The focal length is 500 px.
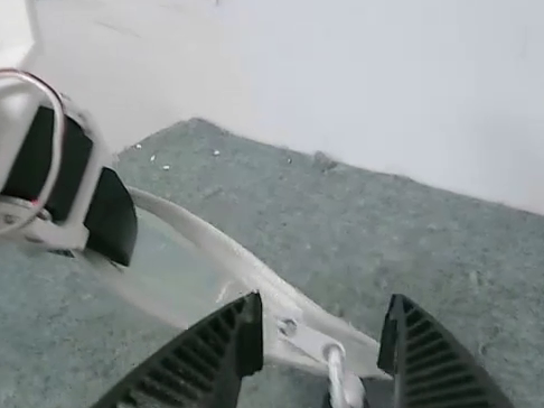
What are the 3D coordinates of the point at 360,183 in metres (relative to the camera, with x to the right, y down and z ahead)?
(0.095, -0.022, 0.534)

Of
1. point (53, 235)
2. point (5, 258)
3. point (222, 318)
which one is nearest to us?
point (222, 318)

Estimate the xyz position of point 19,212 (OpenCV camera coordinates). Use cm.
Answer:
(-7.6, 0.3, 15.9)

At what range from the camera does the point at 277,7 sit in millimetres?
545

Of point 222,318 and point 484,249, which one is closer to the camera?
point 222,318

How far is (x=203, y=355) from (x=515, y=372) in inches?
11.71

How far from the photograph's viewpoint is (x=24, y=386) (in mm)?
396

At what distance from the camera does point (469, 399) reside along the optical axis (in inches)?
3.43

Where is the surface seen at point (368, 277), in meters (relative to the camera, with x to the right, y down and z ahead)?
(0.081, 0.062, 0.418)

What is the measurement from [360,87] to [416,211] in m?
0.144

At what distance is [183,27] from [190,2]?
4.2 cm

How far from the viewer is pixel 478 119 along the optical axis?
1.495 feet

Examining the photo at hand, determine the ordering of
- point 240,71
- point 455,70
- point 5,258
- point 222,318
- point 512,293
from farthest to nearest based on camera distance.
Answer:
1. point 240,71
2. point 5,258
3. point 455,70
4. point 512,293
5. point 222,318

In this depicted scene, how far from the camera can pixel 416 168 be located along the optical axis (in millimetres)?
529

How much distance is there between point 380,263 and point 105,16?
23.00 inches

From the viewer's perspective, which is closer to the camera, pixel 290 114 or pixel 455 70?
pixel 455 70

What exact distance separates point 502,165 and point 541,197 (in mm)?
46

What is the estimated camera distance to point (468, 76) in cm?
44.1

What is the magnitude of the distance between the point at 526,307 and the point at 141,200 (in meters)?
0.299

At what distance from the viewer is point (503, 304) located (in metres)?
0.373

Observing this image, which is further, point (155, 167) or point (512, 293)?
point (155, 167)

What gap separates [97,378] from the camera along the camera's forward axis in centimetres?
38.8

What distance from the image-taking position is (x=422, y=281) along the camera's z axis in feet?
1.326
